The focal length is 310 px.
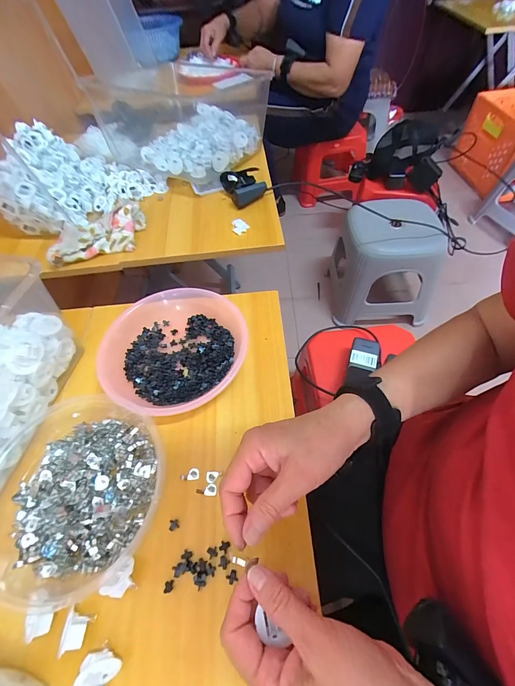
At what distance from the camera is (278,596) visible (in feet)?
0.667

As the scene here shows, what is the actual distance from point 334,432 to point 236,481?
0.087 m

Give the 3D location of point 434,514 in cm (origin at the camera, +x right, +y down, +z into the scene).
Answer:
(16.1, 15.6, 27.8)

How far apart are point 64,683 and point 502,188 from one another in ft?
5.399

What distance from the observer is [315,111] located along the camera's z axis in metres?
1.060

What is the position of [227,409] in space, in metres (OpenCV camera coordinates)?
(-0.037, 0.081, 0.372)

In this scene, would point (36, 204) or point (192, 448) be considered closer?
point (192, 448)

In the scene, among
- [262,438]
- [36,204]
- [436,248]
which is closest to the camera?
[262,438]

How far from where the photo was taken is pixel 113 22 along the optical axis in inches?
32.25

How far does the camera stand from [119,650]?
259mm

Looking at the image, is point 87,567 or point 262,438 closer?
point 262,438

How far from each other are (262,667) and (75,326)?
45.8 centimetres

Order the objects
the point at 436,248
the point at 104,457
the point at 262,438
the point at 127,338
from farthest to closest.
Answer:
the point at 436,248, the point at 127,338, the point at 104,457, the point at 262,438

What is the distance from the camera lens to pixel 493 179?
4.608 feet

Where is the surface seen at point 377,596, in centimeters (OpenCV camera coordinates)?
(14.4, 30.4, 36.6)

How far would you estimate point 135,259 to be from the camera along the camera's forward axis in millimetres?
550

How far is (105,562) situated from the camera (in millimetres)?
287

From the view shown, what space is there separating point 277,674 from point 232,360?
0.278 meters

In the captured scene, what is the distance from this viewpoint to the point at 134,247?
22.06 inches

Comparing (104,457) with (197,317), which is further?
(197,317)

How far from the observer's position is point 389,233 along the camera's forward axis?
847mm

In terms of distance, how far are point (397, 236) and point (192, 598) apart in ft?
2.965

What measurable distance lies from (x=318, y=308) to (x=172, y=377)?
2.634ft
